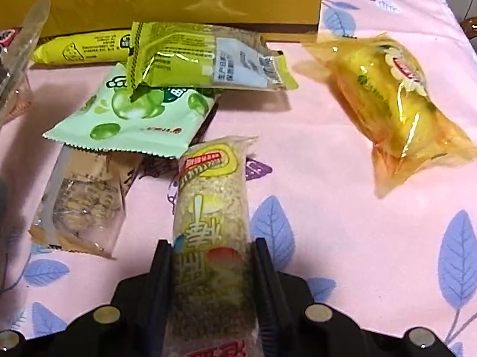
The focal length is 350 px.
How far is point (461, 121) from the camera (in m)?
0.191
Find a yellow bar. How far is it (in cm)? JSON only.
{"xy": [83, 48], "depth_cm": 24.4}
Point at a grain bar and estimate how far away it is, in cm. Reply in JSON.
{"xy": [212, 222], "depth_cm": 12.0}
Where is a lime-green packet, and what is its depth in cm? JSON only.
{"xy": [207, 60], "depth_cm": 18.6}
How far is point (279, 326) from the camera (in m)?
0.074
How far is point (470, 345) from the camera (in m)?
0.125
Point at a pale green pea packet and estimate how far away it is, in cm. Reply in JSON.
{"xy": [134, 124], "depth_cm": 18.0}
